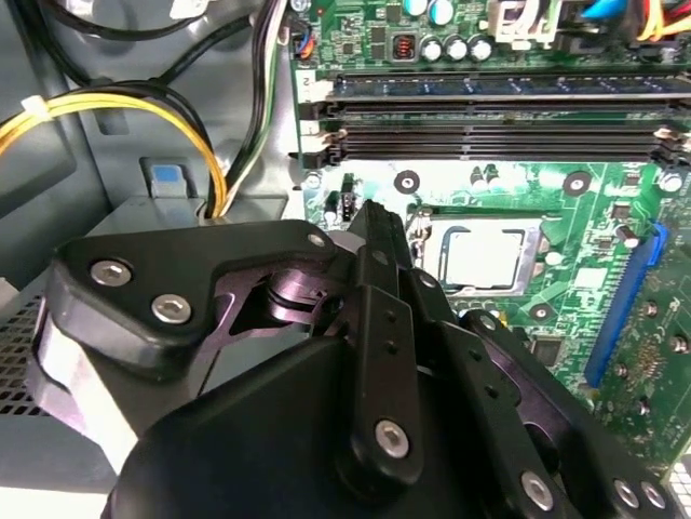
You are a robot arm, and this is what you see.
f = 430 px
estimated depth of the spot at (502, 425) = 3.0 in
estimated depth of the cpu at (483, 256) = 8.2 in
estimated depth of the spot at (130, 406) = 2.5 in
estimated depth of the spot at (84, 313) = 2.6 in
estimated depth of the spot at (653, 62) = 6.1 in
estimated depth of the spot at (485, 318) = 4.8 in
